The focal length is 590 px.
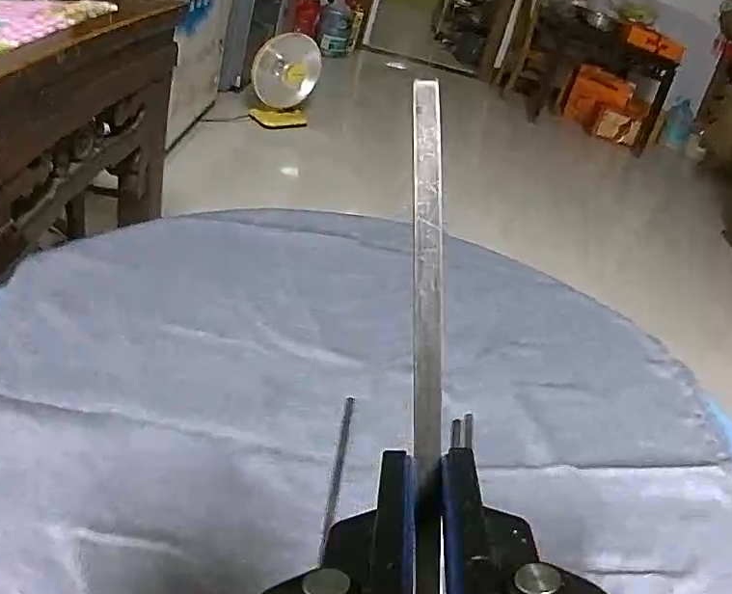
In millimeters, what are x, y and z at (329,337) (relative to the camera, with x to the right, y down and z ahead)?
(-34, 37, 553)

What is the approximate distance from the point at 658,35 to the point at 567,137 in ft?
3.33

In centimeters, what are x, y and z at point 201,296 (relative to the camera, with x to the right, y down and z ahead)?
(-16.0, -0.1, 55.9)

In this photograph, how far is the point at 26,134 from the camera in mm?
520

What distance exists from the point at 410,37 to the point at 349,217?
4358mm

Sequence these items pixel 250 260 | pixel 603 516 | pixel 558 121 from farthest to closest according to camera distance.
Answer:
pixel 558 121, pixel 250 260, pixel 603 516

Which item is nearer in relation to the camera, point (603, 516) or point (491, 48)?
point (603, 516)

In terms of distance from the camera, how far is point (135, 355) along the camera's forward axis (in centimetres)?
47.8

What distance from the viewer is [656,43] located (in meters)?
3.39

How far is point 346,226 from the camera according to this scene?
28.73 inches

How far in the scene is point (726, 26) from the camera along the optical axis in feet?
12.24

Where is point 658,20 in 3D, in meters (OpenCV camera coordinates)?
(2.206, -2.165, 3.810)

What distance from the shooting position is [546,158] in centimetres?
310.7

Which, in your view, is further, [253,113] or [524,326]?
[253,113]

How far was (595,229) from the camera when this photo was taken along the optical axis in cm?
245.5

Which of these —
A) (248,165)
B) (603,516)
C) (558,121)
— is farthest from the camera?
(558,121)

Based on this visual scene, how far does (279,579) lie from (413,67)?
13.746 feet

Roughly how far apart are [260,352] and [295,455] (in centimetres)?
11.5

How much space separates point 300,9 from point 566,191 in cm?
226.6

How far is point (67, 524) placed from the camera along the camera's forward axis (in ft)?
1.11

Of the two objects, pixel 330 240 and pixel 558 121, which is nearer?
pixel 330 240

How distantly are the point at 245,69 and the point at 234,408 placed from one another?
2.69m

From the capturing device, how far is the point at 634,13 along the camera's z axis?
3801mm
